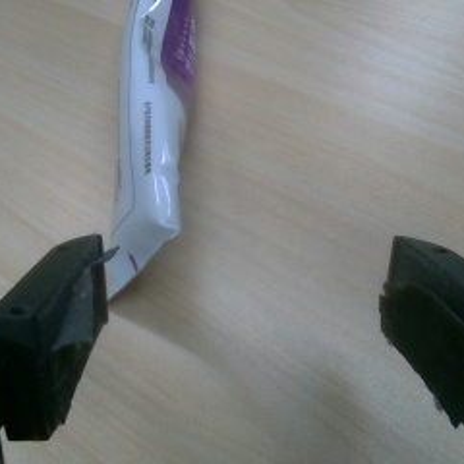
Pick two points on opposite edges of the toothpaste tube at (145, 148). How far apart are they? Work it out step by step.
True span ≈ 2.0 cm
Endpoints: (121, 146), (181, 151)
Apparent span = √((181 − 121)² + (151 − 146)²) = 60 px
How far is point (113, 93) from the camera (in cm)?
19.9
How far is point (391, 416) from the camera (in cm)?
12.3
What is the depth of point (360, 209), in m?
0.159
